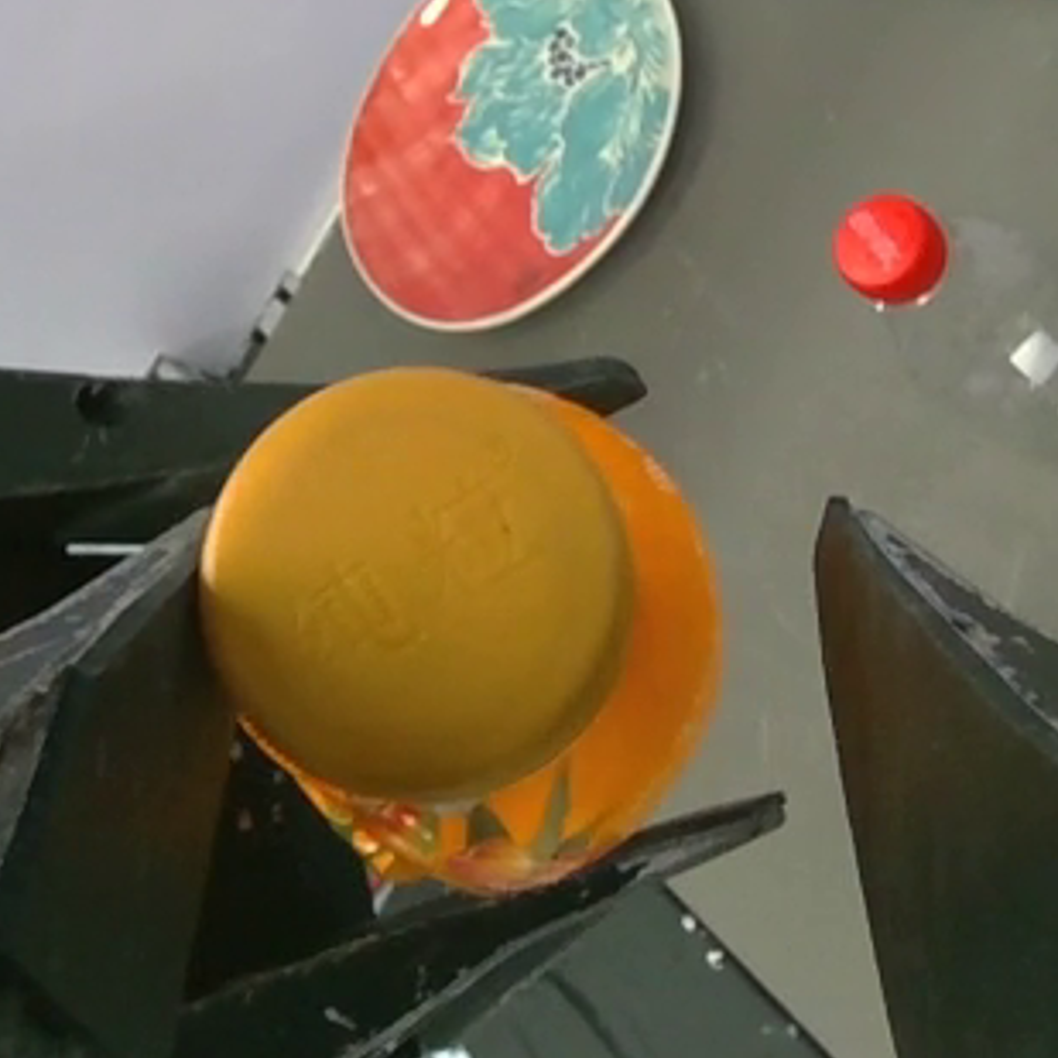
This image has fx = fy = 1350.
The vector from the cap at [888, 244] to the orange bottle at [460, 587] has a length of 0.281 m.
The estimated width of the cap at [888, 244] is 0.031 m.
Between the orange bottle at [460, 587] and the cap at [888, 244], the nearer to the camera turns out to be the orange bottle.
